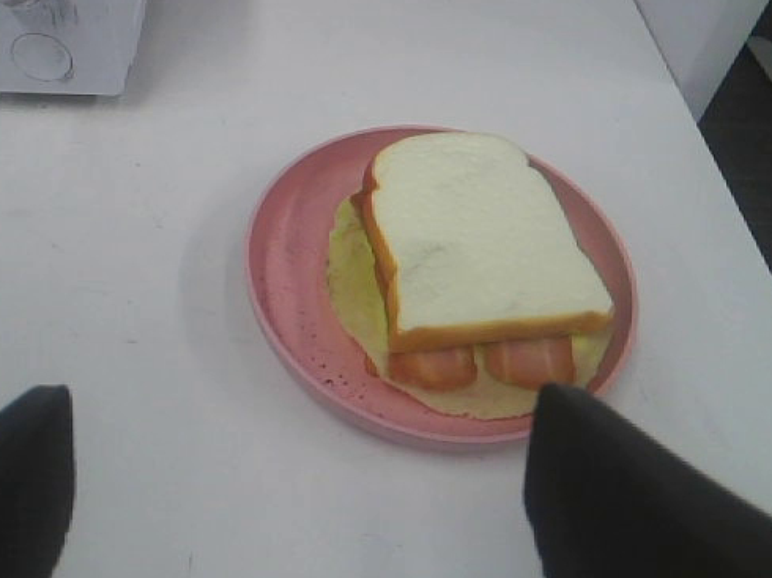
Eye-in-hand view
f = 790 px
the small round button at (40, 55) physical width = 36 mm
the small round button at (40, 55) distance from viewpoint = 488 mm
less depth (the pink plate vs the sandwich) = the sandwich
